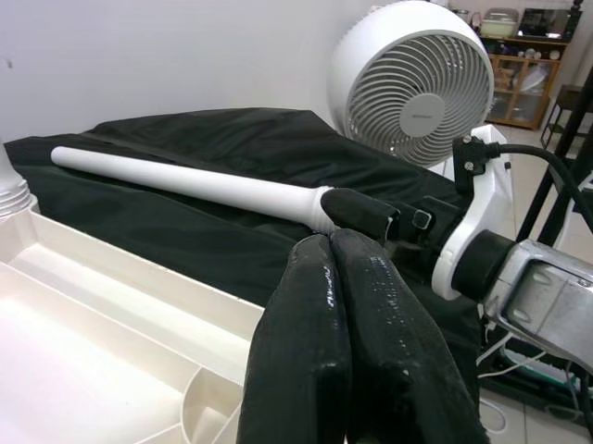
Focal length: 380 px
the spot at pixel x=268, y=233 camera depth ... 13.2 inches
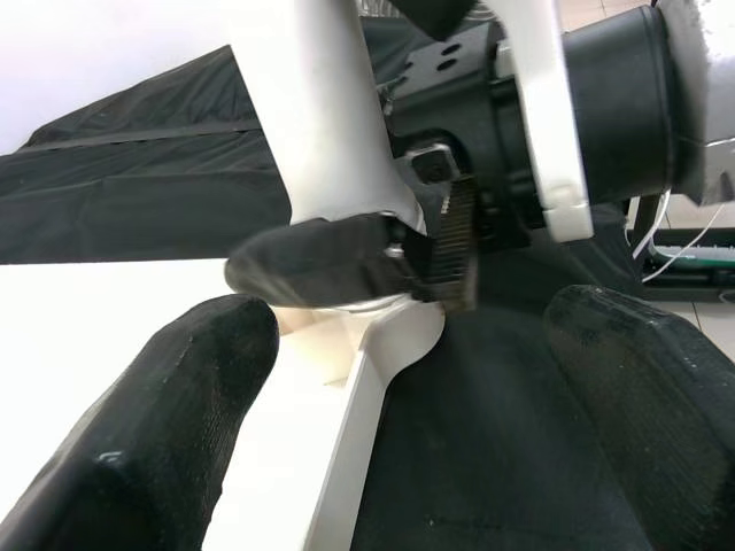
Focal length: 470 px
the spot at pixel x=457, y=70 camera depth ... 4.9 inches
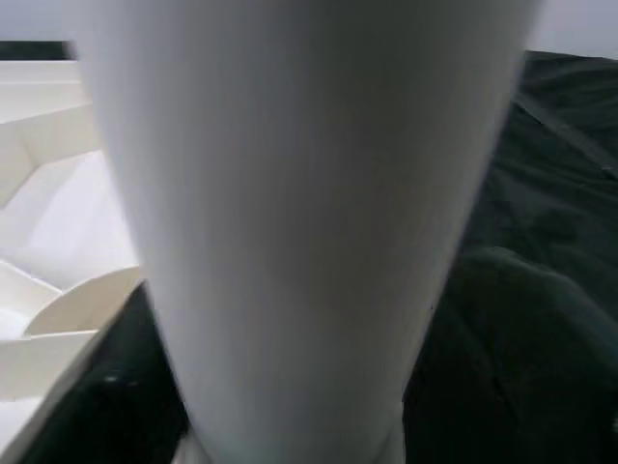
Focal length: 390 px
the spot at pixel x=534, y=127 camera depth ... 12.0 inches
